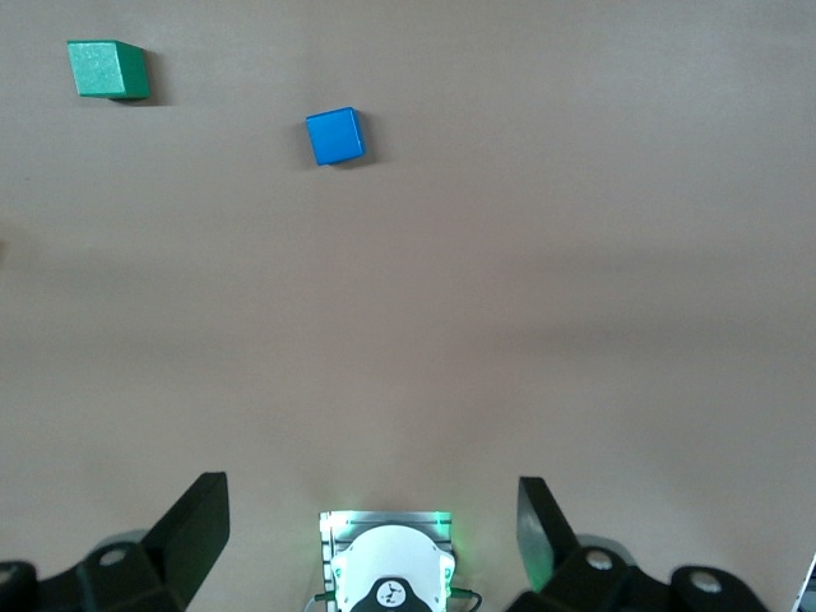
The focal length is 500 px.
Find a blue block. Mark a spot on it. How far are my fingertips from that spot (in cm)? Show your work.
Where the fingertips would meet: at (378, 487), depth ≈ 16.4 cm
Blue block: at (335, 133), depth ≈ 51.1 cm
Forward = object depth - fingertip depth = 51.1 - 16.4 = 34.7 cm
Right of the fingertips ≈ -6.7 cm
Down from the fingertips ≈ -24.1 cm
Straight-line distance = √(forward² + right² + down²) = √(34.7² + (-6.7)² + (-24.1)²) = 42.8 cm
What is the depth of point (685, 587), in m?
0.095
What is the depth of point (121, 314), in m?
0.621
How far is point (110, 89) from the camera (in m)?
0.493
